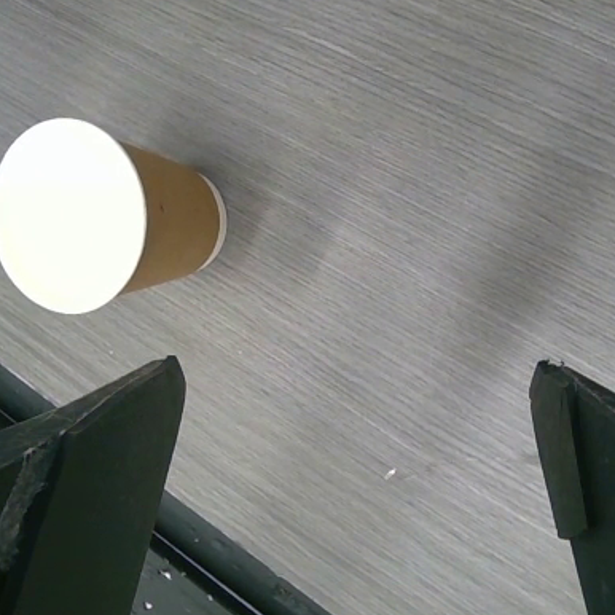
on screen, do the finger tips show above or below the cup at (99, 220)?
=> below
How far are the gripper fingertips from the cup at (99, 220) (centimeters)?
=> 18.0
